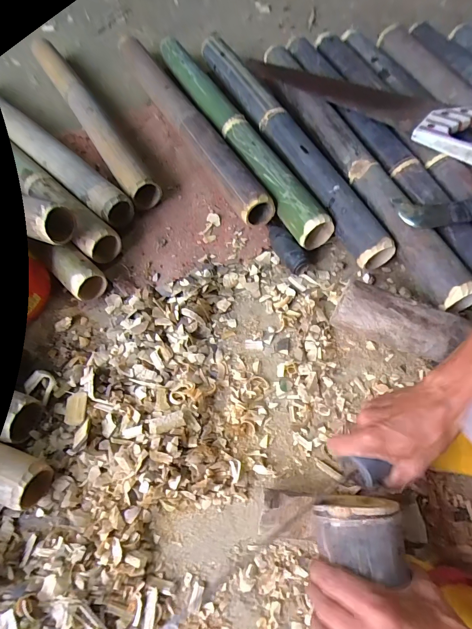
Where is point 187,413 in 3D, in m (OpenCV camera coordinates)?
(-0.061, 0.123, 0.440)

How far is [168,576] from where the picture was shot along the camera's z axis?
0.38 metres

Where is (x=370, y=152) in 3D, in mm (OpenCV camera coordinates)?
(218, -262, 573)

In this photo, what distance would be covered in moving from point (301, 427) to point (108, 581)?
26.6 centimetres

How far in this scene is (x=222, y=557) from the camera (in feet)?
1.26

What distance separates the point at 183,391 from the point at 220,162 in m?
0.37

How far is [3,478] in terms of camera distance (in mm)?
375

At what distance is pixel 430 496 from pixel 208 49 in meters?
0.95

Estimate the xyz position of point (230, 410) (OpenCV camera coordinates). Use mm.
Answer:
(-7, 124, 455)

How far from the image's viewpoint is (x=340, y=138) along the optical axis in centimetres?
59.0

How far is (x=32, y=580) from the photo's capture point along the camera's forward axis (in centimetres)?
37.2

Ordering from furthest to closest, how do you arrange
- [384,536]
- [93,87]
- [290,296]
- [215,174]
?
[93,87] → [215,174] → [290,296] → [384,536]

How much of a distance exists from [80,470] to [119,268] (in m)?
0.29

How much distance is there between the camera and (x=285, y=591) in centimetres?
36.7

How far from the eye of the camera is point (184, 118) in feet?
2.17

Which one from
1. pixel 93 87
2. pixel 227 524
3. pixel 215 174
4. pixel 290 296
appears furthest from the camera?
pixel 93 87

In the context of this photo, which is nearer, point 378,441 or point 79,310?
point 378,441

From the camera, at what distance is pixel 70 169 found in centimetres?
60.3

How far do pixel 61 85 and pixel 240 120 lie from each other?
1.428 ft

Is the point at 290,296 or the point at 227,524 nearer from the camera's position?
the point at 227,524

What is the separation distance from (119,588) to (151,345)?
0.27 m

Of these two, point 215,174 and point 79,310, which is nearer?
point 79,310

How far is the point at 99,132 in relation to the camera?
2.161 feet
